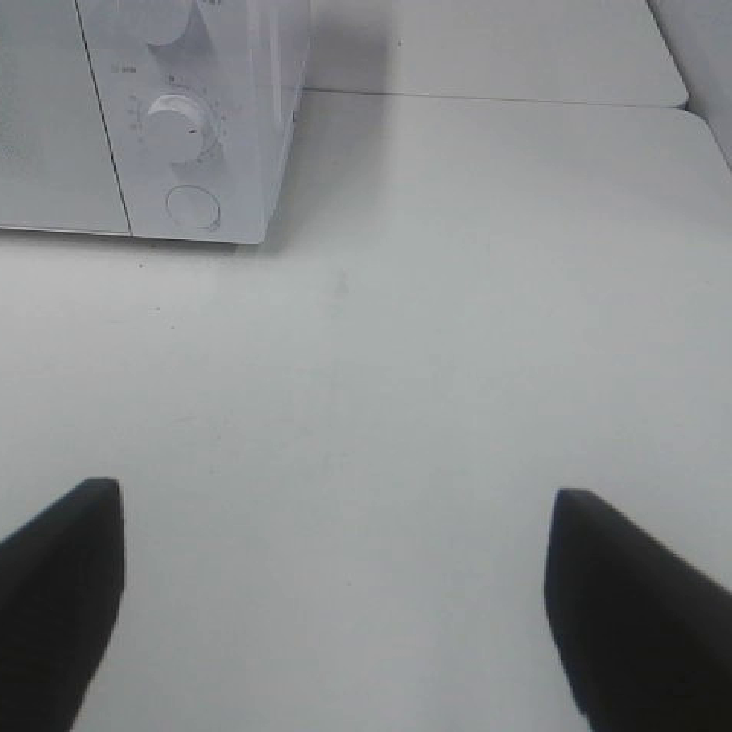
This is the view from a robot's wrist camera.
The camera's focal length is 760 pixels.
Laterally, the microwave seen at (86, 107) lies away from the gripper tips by 14.3 centimeters left.
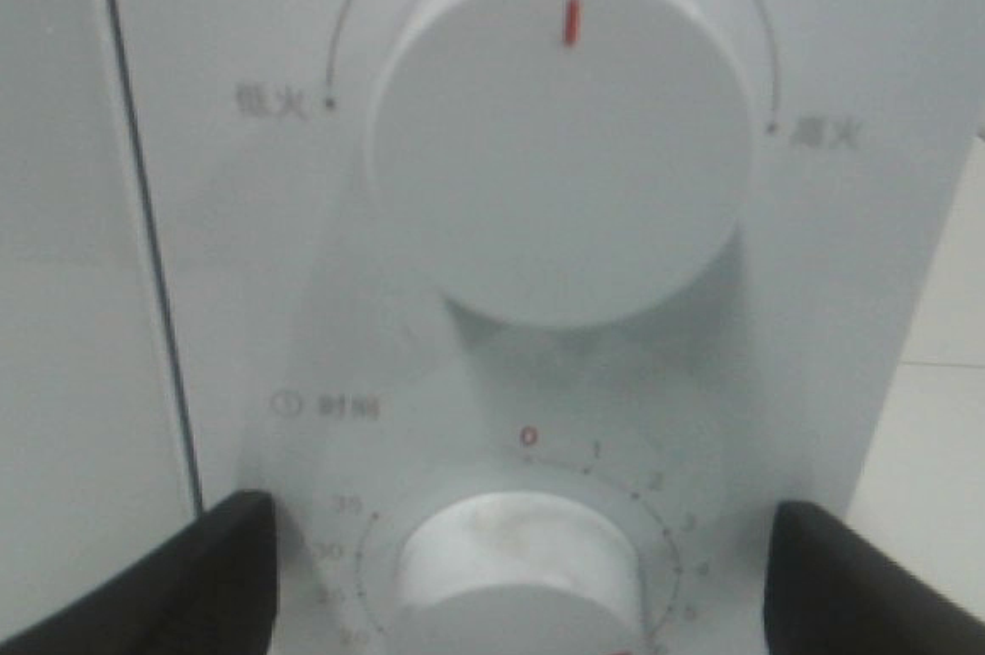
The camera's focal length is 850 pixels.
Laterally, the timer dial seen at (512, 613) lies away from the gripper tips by 0.3 centimeters left.
